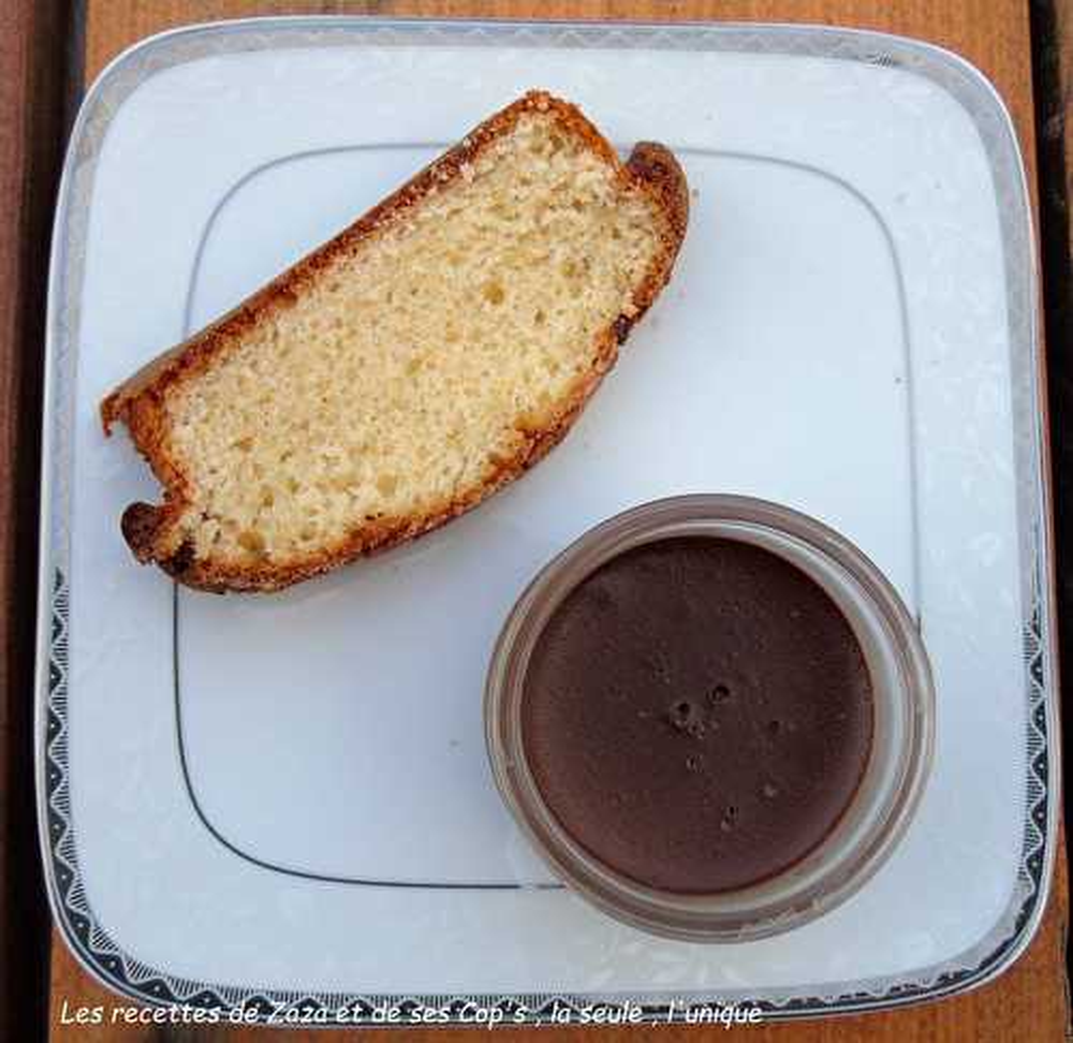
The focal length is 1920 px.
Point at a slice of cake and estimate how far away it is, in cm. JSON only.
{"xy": [402, 355], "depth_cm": 34.9}
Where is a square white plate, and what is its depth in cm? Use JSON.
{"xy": [383, 664], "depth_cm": 35.2}
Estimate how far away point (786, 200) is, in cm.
36.2
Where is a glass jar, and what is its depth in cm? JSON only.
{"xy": [885, 754], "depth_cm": 34.0}
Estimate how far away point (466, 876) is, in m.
0.351
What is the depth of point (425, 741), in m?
0.352
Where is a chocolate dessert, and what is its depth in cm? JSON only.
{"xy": [698, 713], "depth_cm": 33.0}
